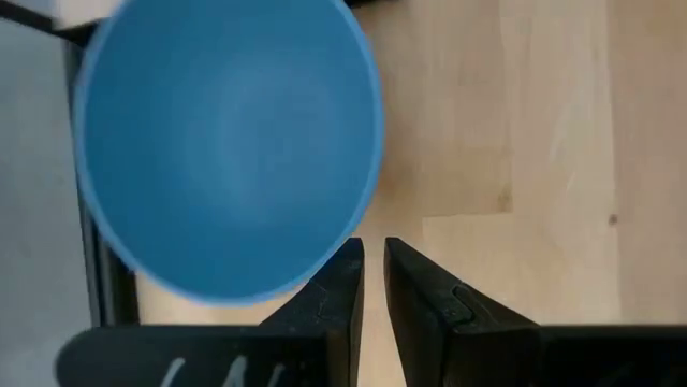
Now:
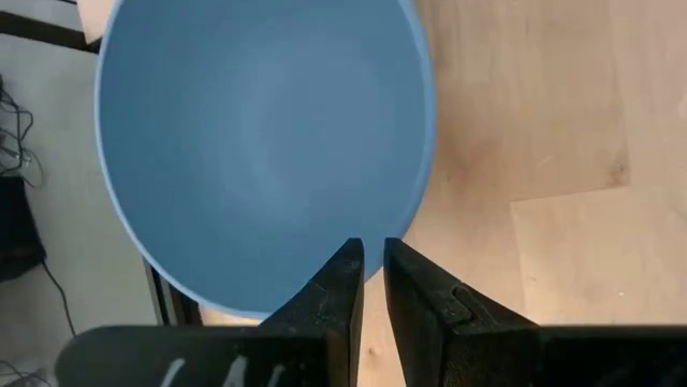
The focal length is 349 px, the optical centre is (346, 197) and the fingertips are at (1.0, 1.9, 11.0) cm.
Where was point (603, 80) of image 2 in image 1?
[498, 127]
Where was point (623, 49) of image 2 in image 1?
[513, 105]
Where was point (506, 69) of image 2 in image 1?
[428, 109]
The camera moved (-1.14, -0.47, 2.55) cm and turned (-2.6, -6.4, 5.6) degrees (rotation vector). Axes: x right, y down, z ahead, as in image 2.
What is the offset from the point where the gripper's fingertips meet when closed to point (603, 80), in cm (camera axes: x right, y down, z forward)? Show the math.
Match in image 1: (498, 127)
Lens distortion: small
Corrected for the turn = (498, 127) rotated by (2.6, 6.4, -5.6) degrees = (540, 88)
Shift in x = 540 - 603 = -63 px
Pixels from centre = 540 - 346 = 194 px
Depth = (focal length * move right - pixels from centre * move ahead) / shift = (349 * (-1.14) - 194 * 2.55) / (-63) = (-397.86 - 494.7) / (-63) = -892.56 / (-63) = 14.2 cm
Right of the camera ≈ 10.7 cm
Down from the camera ≈ -4.8 cm
From the fingertips = (right, down, depth) - fingertips = (10.7, -4.8, 14.2) - (1.0, 1.9, 11.0) = (9.7, -6.7, 3.2) cm
Between the fingers? no
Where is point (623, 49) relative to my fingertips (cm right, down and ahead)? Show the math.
Match in image 1: (513, 105)
Lens distortion: small
Corrected for the turn = (513, 105) rotated by (2.6, 6.4, -5.6) degrees = (555, 62)
Shift in x = 555 - 623 = -68 px
Pixels from centre = 555 - 346 = 209 px
Depth = (focal length * move right - pixels from centre * move ahead) / shift = (349 * (-1.14) - 209 * 2.55) / (-68) = (-397.86 - 532.95) / (-68) = -930.81 / (-68) = 13.7 cm
Right of the camera ≈ 11.0 cm
Down from the camera ≈ -5.9 cm
From the fingertips = (right, down, depth) - fingertips = (11.0, -5.9, 13.7) - (1.0, 1.9, 11.0) = (10.0, -7.8, 2.7) cm
Between the fingers? no
